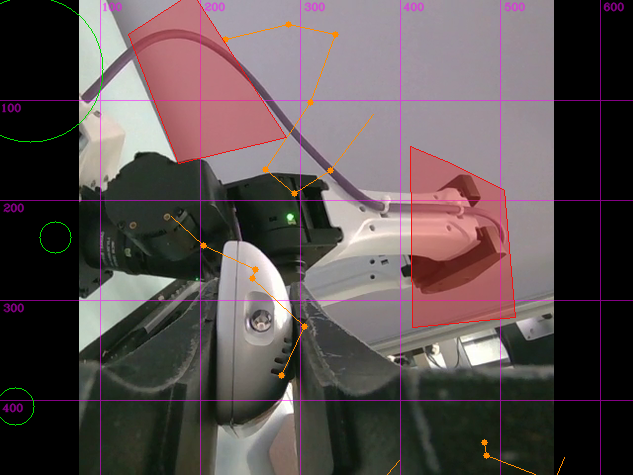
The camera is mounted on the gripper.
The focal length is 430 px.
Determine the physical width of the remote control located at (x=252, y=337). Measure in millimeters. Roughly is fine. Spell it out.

Eighteen millimetres.

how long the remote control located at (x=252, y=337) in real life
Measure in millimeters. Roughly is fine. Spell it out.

Forty-four millimetres.

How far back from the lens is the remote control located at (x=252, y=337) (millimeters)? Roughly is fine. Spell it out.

One hundred millimetres.

